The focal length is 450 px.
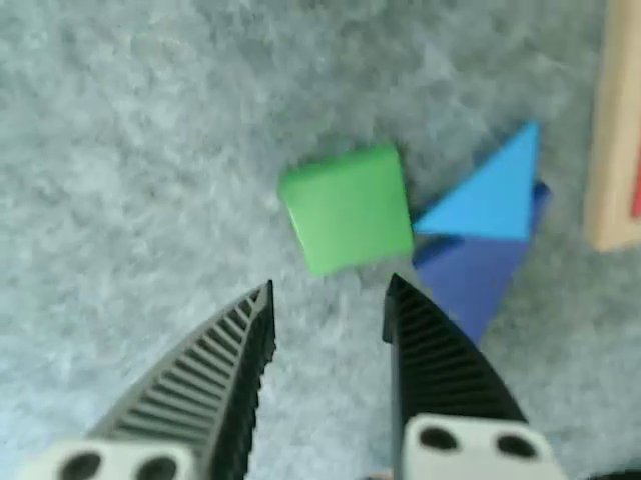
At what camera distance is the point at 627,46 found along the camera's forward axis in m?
0.117

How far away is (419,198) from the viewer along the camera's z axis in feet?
0.470

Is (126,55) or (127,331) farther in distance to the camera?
(127,331)

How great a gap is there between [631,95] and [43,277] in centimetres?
18.5

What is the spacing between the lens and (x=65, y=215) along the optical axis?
0.454 feet

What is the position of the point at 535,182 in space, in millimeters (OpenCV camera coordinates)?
(70, -16, 142)

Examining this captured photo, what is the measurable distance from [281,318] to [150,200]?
66mm

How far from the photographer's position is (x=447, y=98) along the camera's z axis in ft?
0.412

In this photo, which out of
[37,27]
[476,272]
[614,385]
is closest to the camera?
[37,27]

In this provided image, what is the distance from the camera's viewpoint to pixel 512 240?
0.147 meters

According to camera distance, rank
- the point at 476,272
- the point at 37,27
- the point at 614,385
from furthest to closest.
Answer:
the point at 614,385
the point at 476,272
the point at 37,27

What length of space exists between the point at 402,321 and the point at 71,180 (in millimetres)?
100

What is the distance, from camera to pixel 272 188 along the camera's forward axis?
13.7 centimetres

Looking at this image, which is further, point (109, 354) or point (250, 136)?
point (109, 354)

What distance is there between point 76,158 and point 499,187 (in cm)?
12.1

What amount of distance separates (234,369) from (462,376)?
0.046 m

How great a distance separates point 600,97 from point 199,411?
128 mm

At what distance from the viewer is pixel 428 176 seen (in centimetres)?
13.9

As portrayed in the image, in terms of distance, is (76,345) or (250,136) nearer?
(250,136)

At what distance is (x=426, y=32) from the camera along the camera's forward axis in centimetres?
11.5

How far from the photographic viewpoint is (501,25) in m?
0.115

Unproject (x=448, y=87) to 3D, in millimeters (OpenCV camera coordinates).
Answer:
(37, -40, 124)

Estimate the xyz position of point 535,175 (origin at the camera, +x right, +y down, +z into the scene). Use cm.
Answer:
(7.0, -1.8, 14.3)
